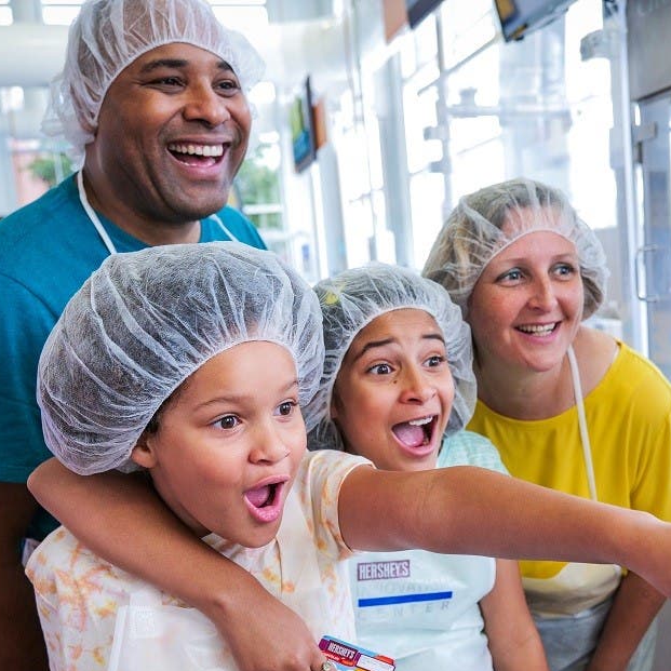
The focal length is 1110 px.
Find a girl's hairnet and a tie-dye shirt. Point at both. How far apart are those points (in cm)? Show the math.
Girl's hairnet: at (161, 341), depth ≈ 99.3 cm
Tie-dye shirt: at (274, 565), depth ≈ 107.0 cm
Gap in the image plane ≈ 23.1 cm
Depth gap = 107.0 - 99.3 = 7.7 cm
Total distance = √(gap in the image plane² + depth gap²) = √(23.1² + 7.7²) = 24.3 cm
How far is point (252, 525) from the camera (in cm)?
99.8
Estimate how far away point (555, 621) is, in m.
1.451
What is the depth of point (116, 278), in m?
1.017
